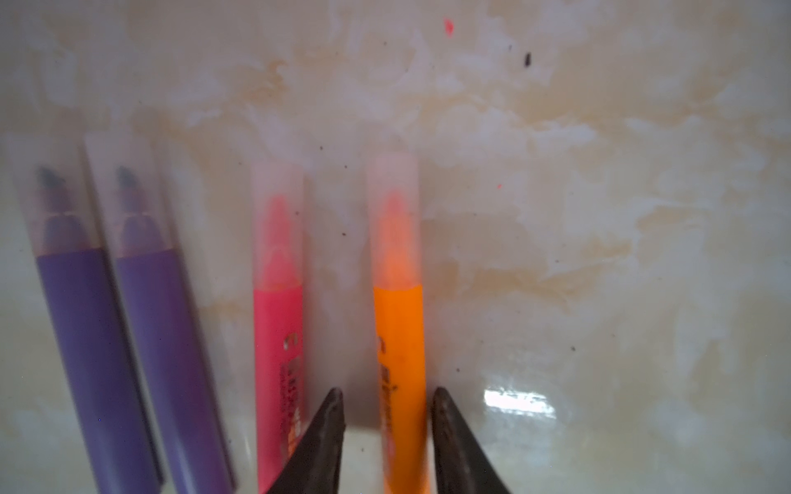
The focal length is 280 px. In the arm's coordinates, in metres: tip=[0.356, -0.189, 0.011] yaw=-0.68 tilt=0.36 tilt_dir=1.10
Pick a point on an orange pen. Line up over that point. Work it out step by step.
Orange pen: pixel (391, 173)
Going straight down, the gripper lands at: (382, 406)
Gap right in the image ≈ 0.003 m
Gap up in the image ≈ 0.073 m
Image right, in the arm's axes = (cos(yaw), sin(yaw)) = (cos(-0.68), sin(-0.68)) = (0.778, -0.629)
Image up, in the arm's axes = (-sin(yaw), cos(yaw)) = (0.629, 0.778)
Move = gap right × image right + gap up × image up = 0.003 × (0.778, -0.629) + 0.073 × (0.629, 0.778) = (0.048, 0.055) m
Goal = tip + move = (0.356, -0.189) + (0.048, 0.055) = (0.404, -0.134) m
Distance to move = √(0.048² + 0.055²) = 0.073 m
Lined up already (within 0.02 m)? 0.073 ≥ 0.02, so no
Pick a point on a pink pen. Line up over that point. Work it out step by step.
Pink pen: pixel (278, 179)
Going straight down, the gripper lands at: (382, 406)
Gap right in the image ≈ -0.034 m
Gap up in the image ≈ 0.071 m
Image right, in the arm's axes = (cos(yaw), sin(yaw)) = (cos(-0.68), sin(-0.68)) = (0.778, -0.629)
Image up, in the arm's axes = (-sin(yaw), cos(yaw)) = (0.629, 0.778)
Move = gap right × image right + gap up × image up = -0.034 × (0.778, -0.629) + 0.071 × (0.629, 0.778) = (0.018, 0.077) m
Goal = tip + move = (0.356, -0.189) + (0.018, 0.077) = (0.374, -0.112) m
Distance to move = √(0.018² + 0.077²) = 0.079 m
Lined up already (within 0.02 m)? 0.079 ≥ 0.02, so no
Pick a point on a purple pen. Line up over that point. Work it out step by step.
Purple pen: pixel (144, 254)
Going straight down, the gripper lands at: (382, 406)
Gap right in the image ≈ -0.077 m
Gap up in the image ≈ 0.049 m
Image right, in the arm's axes = (cos(yaw), sin(yaw)) = (cos(-0.68), sin(-0.68)) = (0.778, -0.629)
Image up, in the arm's axes = (-sin(yaw), cos(yaw)) = (0.629, 0.778)
Move = gap right × image right + gap up × image up = -0.077 × (0.778, -0.629) + 0.049 × (0.629, 0.778) = (-0.029, 0.087) m
Goal = tip + move = (0.356, -0.189) + (-0.029, 0.087) = (0.327, -0.102) m
Distance to move = √((-0.029)² + 0.087²) = 0.092 m
Lined up already (within 0.02 m)? 0.092 ≥ 0.02, so no
